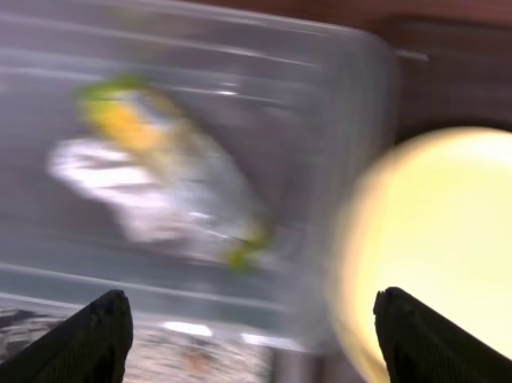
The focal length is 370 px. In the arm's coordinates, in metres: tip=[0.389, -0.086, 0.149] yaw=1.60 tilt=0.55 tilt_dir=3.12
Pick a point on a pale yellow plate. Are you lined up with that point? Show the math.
Pale yellow plate: at (479, 220)
Spot straight below the gripper: (241, 251)
Offset right in the picture ≈ 0.158 m
Offset up in the picture ≈ 0.020 m
Picture right, in the arm's axes = (cos(yaw), sin(yaw)) = (cos(1.60), sin(1.60)) = (-0.029, 1.000)
Picture up, in the arm's axes = (-sin(yaw), cos(yaw)) = (-1.000, -0.029)
Move = offset right × picture right + offset up × picture up = 0.158 × (-0.029, 1.000) + 0.020 × (-1.000, -0.029) = (-0.025, 0.157) m
New position = tip + move = (0.389, -0.086) + (-0.025, 0.157) = (0.364, 0.071) m
Distance to move = √((-0.025)² + 0.157²) = 0.159 m
Lined up (within 0.02 m)? 0.159 ≥ 0.02, so no
